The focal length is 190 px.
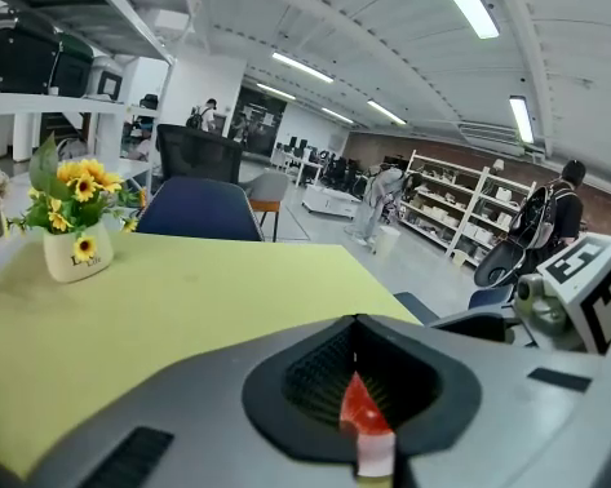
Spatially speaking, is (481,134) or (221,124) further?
(221,124)

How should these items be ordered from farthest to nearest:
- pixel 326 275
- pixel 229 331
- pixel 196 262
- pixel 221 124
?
1. pixel 221 124
2. pixel 326 275
3. pixel 196 262
4. pixel 229 331

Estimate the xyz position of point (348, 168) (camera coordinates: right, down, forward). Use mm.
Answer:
(1001, -1852, 4454)

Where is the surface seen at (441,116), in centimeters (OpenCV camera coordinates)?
(277.0, -269.4, 294.0)

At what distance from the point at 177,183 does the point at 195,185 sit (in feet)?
0.210

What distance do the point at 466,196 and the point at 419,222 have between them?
1.245 meters

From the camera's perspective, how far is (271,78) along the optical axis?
165.04 inches

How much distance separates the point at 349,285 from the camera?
449mm

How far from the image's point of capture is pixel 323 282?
43.7 cm

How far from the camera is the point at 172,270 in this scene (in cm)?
34.3

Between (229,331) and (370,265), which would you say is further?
(370,265)

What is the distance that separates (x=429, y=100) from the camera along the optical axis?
7.730 feet

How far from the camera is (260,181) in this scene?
4.776ft

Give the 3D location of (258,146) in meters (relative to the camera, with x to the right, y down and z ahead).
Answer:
(-1.340, -2.588, 4.957)

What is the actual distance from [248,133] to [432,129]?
482.3cm

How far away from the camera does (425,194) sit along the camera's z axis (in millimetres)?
3686

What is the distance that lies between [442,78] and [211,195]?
3441mm

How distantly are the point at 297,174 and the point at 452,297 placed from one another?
4176mm

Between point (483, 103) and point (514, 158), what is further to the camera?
point (514, 158)

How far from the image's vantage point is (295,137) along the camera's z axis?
465.0cm

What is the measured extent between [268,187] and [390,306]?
53.77 inches

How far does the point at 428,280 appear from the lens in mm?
2232

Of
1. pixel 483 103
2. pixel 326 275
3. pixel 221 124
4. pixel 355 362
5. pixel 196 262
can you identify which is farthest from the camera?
pixel 221 124
